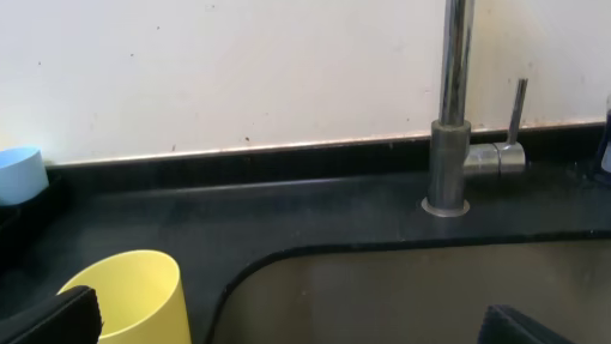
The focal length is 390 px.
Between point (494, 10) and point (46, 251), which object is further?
point (494, 10)

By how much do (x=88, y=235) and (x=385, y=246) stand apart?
1.085 ft

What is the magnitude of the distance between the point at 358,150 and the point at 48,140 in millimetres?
417

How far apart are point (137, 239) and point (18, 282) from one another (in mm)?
115

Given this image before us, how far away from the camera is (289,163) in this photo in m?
0.510

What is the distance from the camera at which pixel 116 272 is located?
26.5 cm

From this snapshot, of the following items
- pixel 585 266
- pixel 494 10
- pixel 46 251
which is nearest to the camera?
pixel 585 266

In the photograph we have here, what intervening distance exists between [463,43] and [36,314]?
374 millimetres

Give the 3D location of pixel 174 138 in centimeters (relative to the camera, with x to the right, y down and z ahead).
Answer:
(-17.5, -4.5, 51.7)

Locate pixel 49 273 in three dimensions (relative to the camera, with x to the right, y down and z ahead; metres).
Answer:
(-0.256, 0.102, 0.377)

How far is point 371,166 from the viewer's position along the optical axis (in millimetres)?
508

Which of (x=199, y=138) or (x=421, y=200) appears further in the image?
(x=199, y=138)

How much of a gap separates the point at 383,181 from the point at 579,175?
0.753 feet

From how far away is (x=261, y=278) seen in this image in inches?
14.32

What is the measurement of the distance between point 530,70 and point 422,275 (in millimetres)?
299

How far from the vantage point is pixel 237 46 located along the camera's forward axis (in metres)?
0.471

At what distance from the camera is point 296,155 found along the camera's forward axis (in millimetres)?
506

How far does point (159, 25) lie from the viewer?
46.0cm

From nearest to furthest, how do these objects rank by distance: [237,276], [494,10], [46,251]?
[237,276]
[46,251]
[494,10]

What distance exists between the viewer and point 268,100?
19.61 inches

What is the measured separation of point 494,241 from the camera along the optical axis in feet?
1.240

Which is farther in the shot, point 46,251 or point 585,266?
point 46,251

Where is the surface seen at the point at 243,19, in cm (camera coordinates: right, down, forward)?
(-7.3, -17.8, 46.0)
